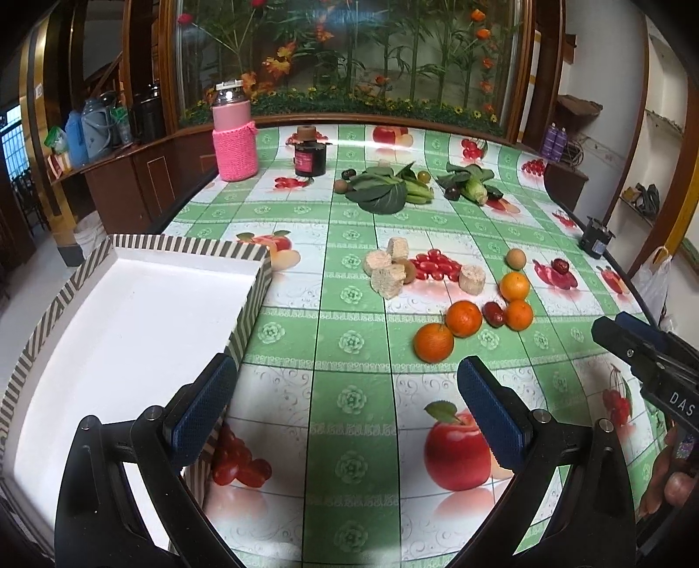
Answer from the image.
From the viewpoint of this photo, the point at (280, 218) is 34.4 cm away.
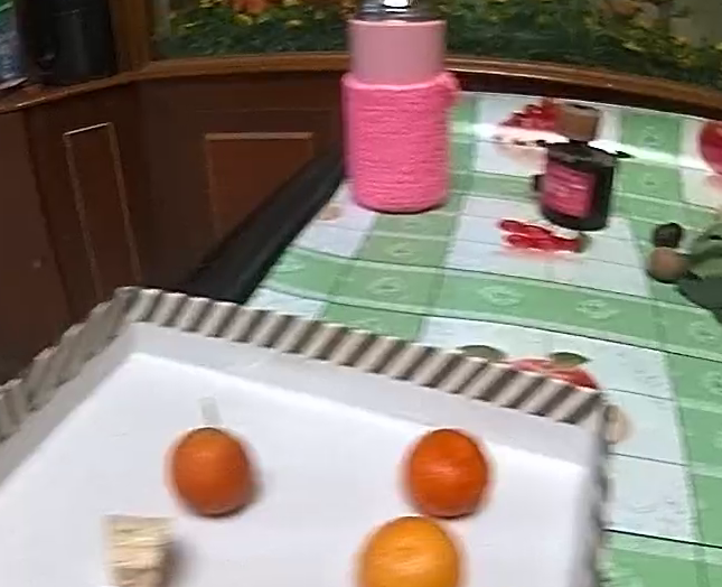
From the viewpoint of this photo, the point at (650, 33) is 122.6 cm away.
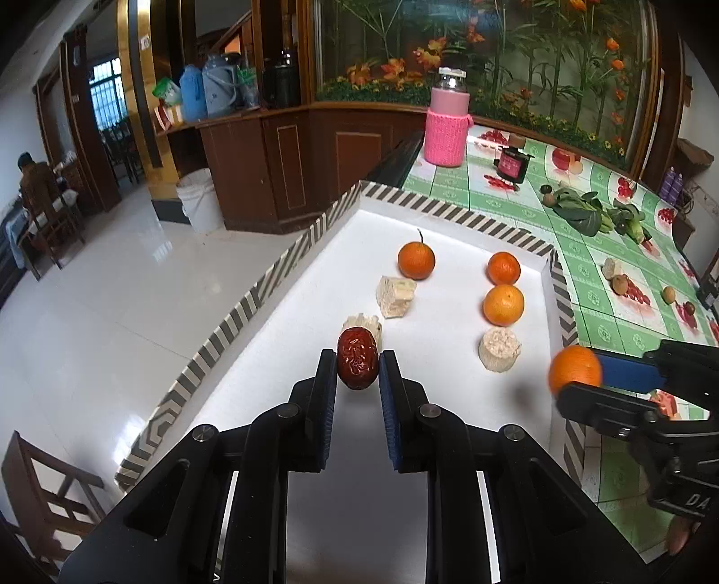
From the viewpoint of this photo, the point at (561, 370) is 9.8 cm away.
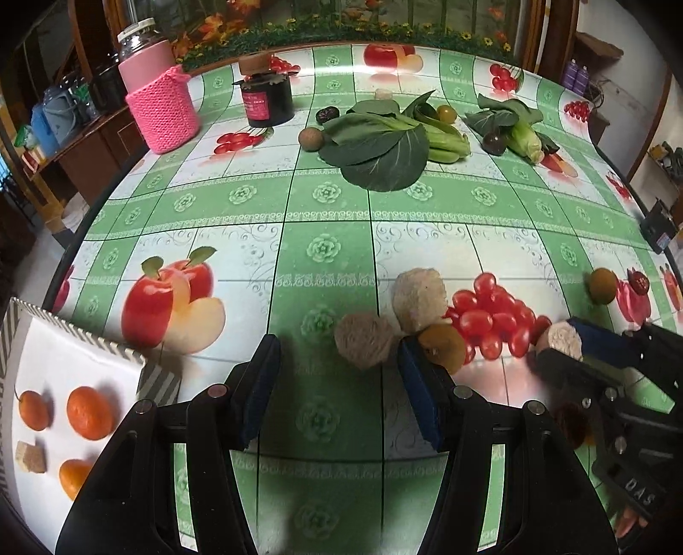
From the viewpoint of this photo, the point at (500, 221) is 16.9 cm away.
